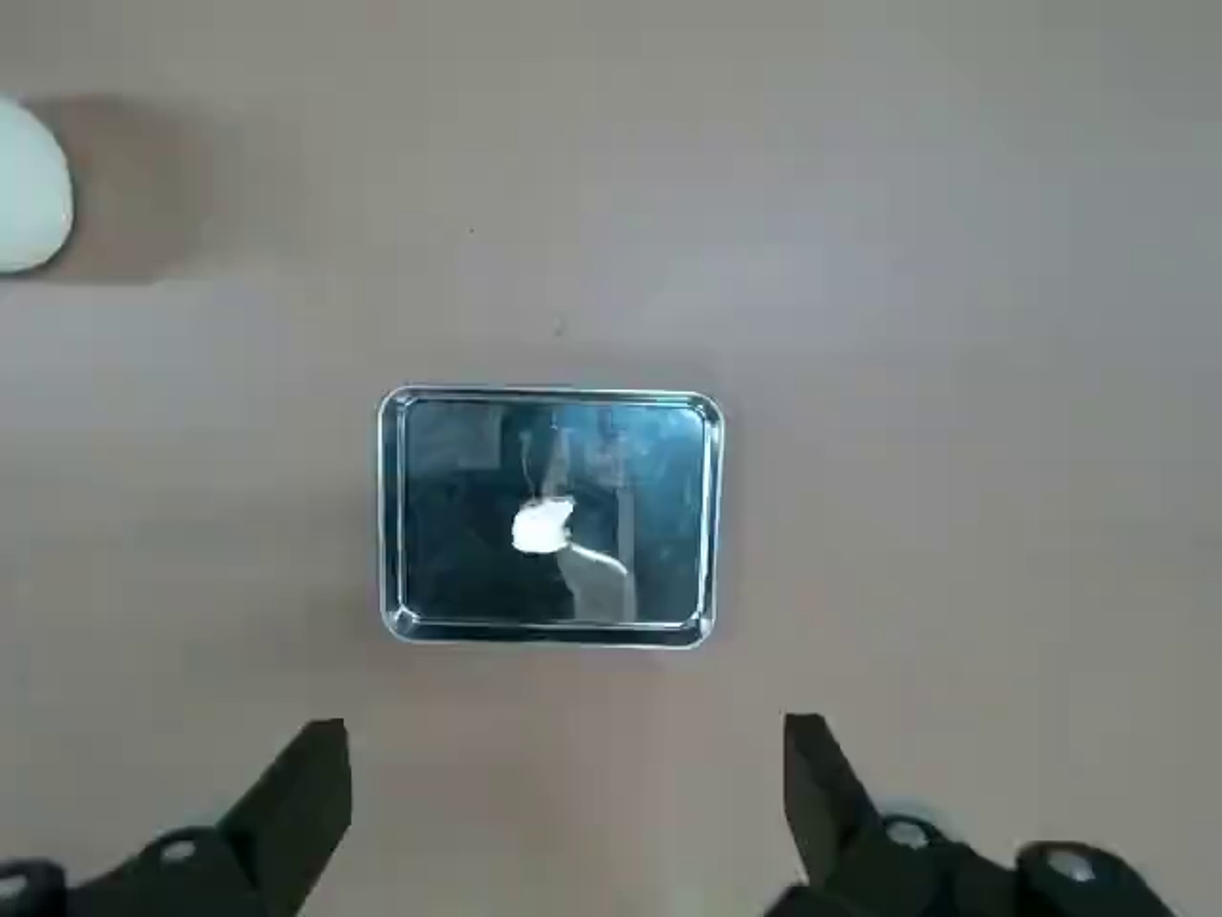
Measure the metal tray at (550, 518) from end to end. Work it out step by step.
Physical span ~ 26.7 cm
Edges: (380, 512), (716, 520)
Span in pixels = sqrt((716 - 380)**2 + (520 - 512)**2) = 336 px
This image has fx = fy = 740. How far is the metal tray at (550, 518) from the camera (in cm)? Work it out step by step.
Depth = focal length * physical span / span in pixels = 740 * 26.7 / 336 = 58.8 cm
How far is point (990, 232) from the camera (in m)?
0.569
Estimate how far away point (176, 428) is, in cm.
58.5
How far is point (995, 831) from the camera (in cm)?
62.6
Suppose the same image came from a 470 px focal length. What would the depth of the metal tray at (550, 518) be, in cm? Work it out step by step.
Depth = focal length * physical span / span in pixels = 470 * 26.7 / 336 = 37.3 cm
